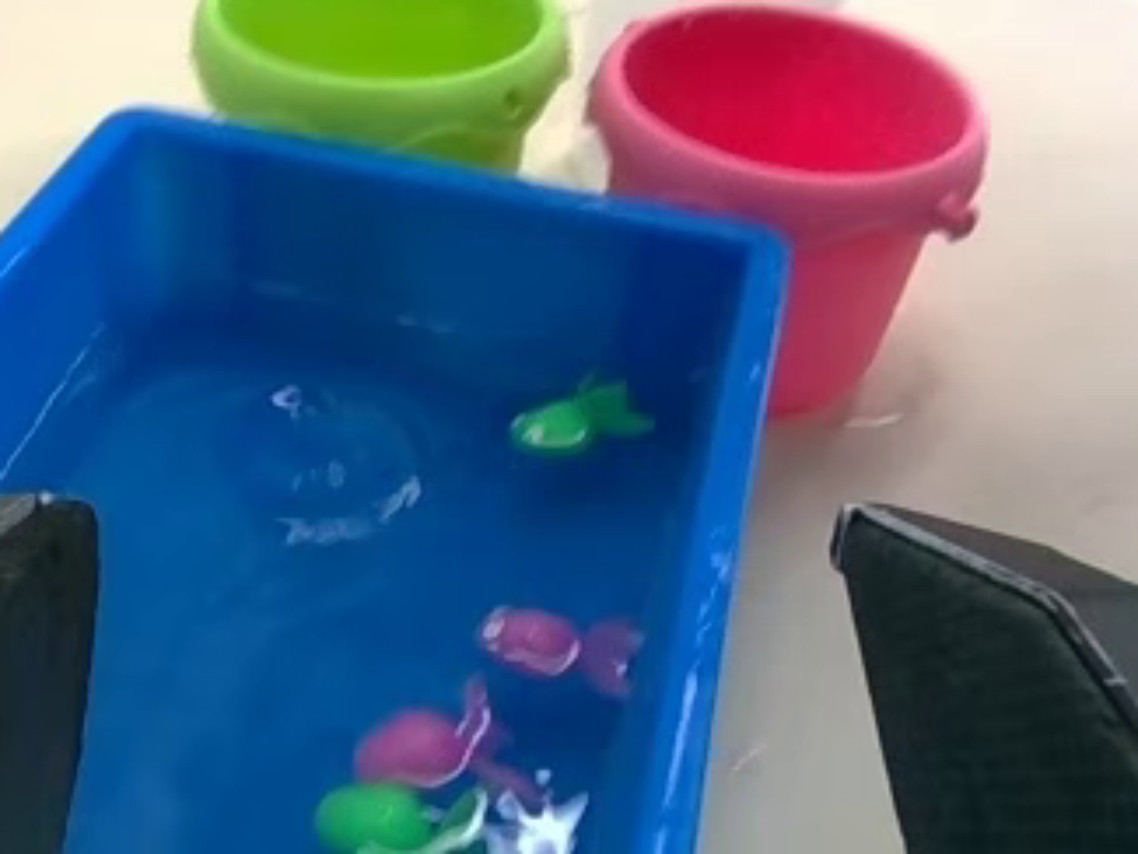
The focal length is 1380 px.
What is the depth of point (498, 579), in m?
0.343
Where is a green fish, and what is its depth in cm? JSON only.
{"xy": [597, 414], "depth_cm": 38.7}
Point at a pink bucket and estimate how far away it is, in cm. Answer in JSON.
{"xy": [817, 127], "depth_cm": 43.3}
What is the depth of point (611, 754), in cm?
29.5
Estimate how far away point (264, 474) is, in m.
0.373
